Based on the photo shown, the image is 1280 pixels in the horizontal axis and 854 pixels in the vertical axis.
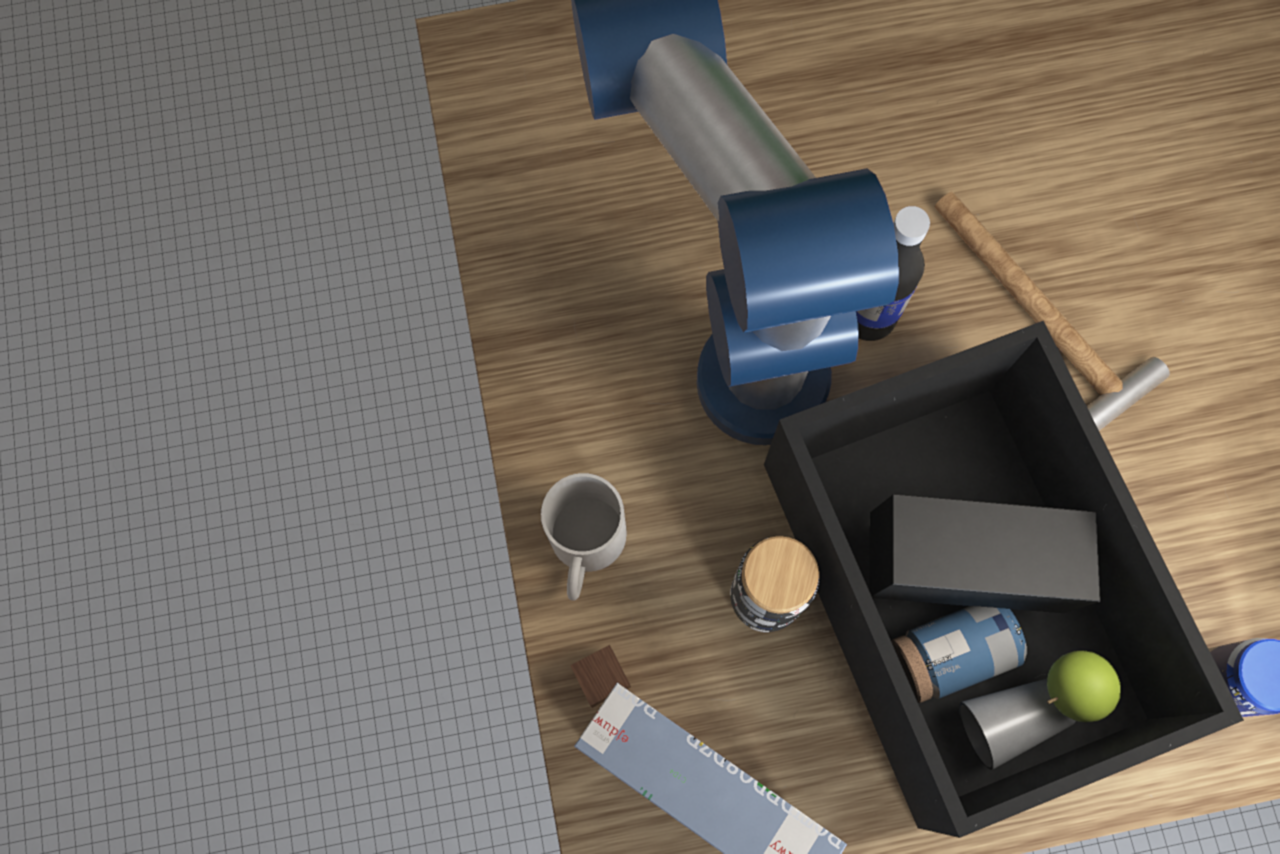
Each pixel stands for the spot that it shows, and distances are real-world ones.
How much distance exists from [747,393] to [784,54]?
0.429 meters

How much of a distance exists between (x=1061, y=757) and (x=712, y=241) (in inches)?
24.60

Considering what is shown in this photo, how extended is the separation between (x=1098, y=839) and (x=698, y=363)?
1224 mm

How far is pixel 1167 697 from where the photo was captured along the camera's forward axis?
1139mm

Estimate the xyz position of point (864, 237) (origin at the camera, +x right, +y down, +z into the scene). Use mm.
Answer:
(161, -136, 894)

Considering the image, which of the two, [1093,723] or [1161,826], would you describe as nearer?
[1093,723]

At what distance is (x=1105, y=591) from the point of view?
1.189 m

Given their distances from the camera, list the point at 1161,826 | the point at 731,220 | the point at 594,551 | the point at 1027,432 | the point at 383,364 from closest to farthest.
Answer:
1. the point at 731,220
2. the point at 594,551
3. the point at 1027,432
4. the point at 1161,826
5. the point at 383,364

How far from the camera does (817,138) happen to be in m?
1.373

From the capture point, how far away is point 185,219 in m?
2.298

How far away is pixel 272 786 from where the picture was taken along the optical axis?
2030 millimetres

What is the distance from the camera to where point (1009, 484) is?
1.264 metres

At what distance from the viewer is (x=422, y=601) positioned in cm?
210.7

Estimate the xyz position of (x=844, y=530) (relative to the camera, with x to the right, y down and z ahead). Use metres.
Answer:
(0.206, 0.104, 1.254)

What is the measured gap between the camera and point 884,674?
107.1 cm

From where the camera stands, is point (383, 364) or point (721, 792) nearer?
point (721, 792)

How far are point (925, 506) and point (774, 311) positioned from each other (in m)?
0.297
